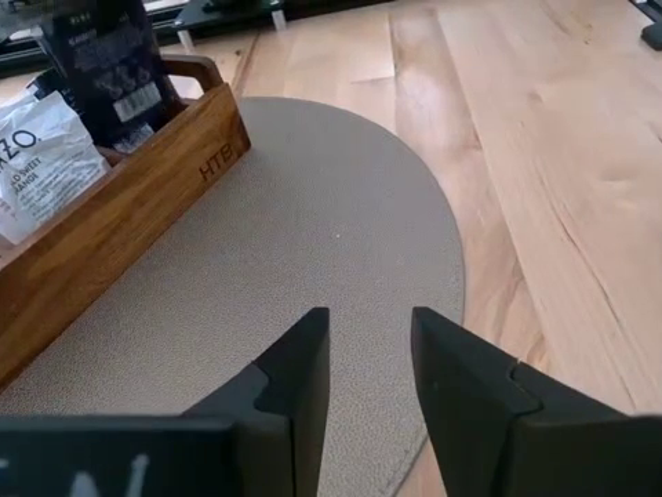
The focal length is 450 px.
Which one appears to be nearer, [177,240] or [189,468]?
[189,468]

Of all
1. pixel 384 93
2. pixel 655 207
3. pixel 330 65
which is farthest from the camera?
pixel 330 65

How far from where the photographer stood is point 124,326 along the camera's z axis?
223 millimetres

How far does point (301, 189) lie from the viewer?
10.70 inches

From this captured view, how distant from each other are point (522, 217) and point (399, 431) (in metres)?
0.12

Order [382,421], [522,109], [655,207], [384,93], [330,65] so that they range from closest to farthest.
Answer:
[382,421]
[655,207]
[522,109]
[384,93]
[330,65]

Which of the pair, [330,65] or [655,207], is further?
[330,65]

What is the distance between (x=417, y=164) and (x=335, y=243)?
0.245 feet

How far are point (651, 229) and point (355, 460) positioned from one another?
6.64 inches

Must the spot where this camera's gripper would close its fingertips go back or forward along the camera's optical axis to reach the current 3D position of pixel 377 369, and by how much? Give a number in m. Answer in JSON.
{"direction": "forward", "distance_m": 0.073}

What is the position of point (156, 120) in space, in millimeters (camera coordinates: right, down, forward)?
(-115, -84, 295)

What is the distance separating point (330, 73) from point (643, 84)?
22.3cm

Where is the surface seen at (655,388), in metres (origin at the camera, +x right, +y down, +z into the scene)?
(0.115, 0.050, 0.156)

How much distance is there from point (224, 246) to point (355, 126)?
127 mm

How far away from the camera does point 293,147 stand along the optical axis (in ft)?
1.00

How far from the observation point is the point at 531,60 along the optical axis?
328 millimetres

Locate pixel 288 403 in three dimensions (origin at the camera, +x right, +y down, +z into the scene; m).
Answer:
(-0.006, 0.021, 0.061)

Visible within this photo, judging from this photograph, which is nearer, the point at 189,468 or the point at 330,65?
the point at 189,468

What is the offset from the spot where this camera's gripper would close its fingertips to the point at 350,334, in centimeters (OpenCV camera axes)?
(-0.2, 1.8, 8.7)

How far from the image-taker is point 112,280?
0.24 m

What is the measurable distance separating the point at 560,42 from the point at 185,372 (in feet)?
1.15

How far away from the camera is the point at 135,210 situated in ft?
0.80

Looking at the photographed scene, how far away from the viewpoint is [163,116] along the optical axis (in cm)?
29.7

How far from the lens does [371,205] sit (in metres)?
0.25

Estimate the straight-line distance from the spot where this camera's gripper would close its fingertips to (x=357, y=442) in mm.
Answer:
74

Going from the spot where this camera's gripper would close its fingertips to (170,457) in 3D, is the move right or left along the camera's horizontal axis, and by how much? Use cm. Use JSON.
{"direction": "left", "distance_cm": 2.2}

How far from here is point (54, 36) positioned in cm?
23.5
